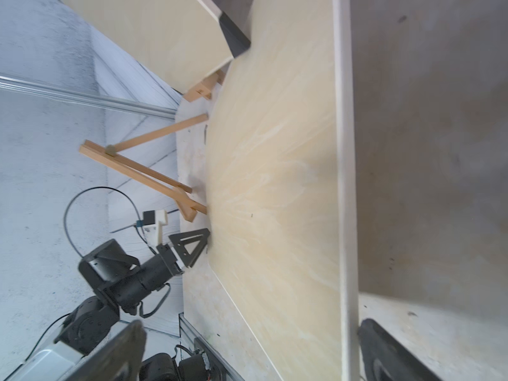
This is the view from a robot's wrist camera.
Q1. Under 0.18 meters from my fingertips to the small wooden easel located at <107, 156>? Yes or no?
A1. no

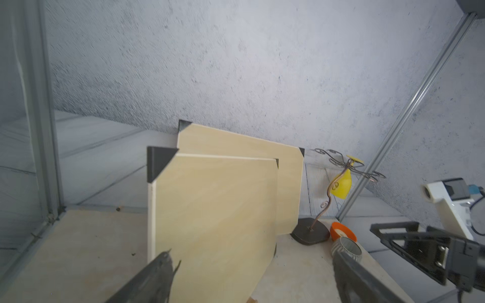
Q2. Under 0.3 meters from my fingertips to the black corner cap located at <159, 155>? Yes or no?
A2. yes

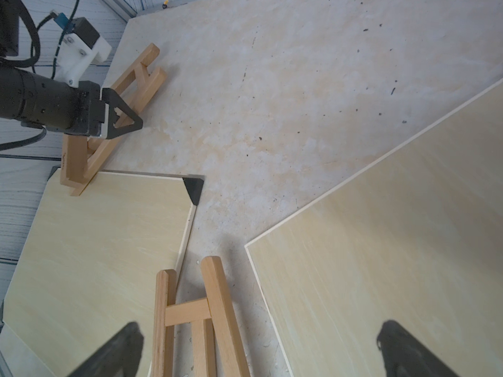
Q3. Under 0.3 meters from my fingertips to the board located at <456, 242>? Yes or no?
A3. yes

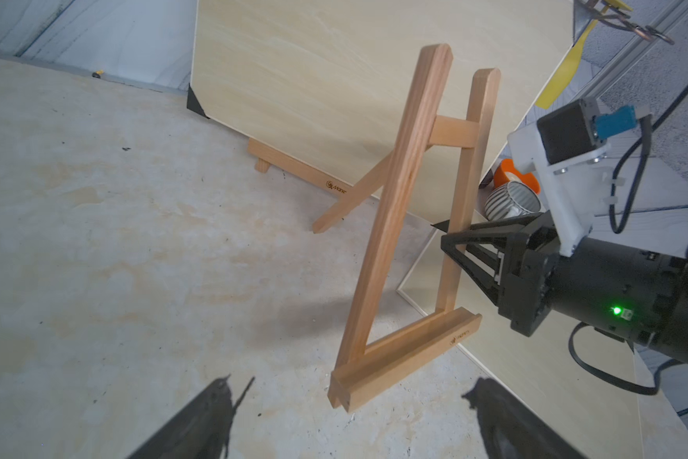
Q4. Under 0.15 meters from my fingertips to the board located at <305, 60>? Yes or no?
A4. no

